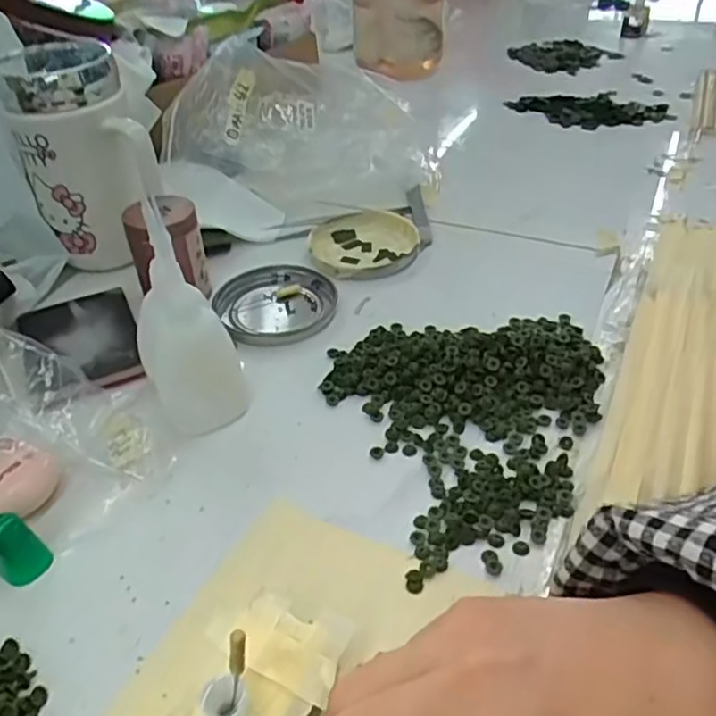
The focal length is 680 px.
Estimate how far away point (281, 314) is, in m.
0.45
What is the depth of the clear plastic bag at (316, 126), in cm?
57.2
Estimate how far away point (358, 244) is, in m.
0.50
